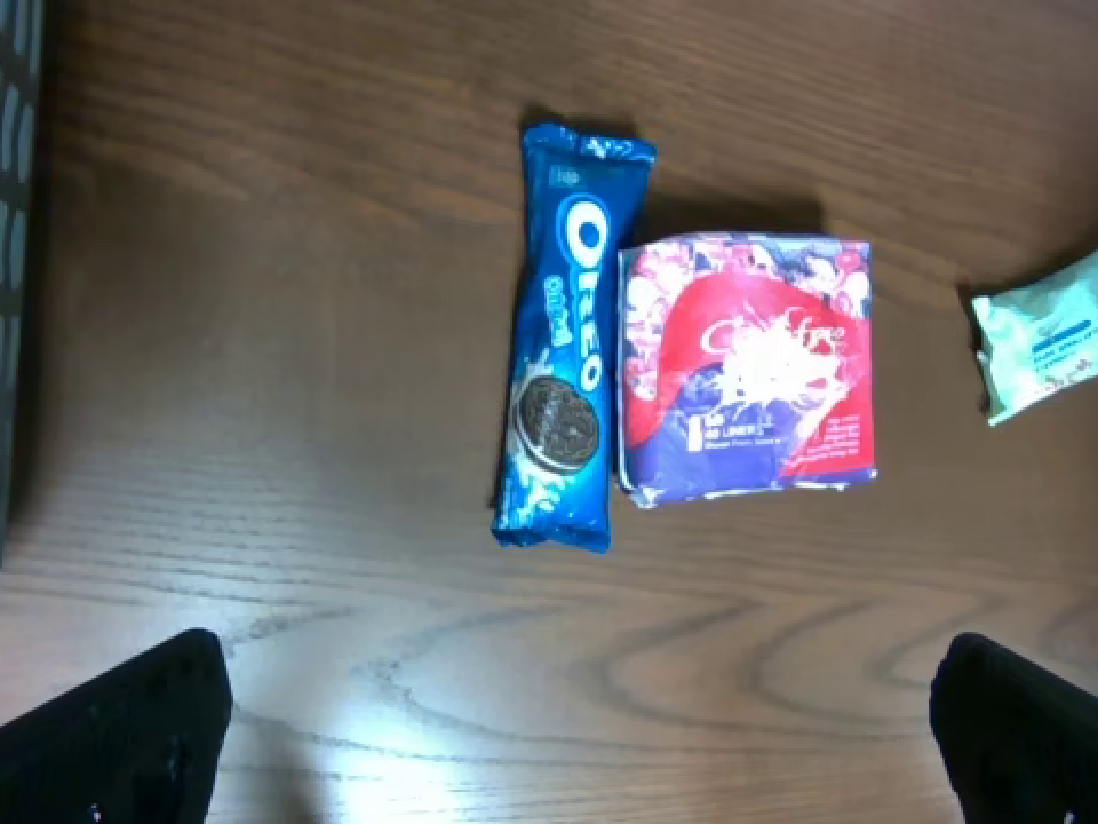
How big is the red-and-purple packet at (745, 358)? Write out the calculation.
Actual size ≈ 12.0 cm
Edge pixels: (744, 233), (748, 492)
Size in the image = √((748 − 744)² + (492 − 233)²) = 259 px
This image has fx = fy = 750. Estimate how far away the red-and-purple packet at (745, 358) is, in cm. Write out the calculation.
Distance = focal length × actual size ÷ size in the image = 750 × 12.0 ÷ 259 = 34.7 cm
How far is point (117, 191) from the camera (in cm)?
30.1
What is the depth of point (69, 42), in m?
0.29
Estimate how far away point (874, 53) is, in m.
0.41
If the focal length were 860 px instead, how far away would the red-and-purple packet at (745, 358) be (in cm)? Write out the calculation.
Distance = focal length × actual size ÷ size in the image = 860 × 12.0 ÷ 259 = 39.8 cm
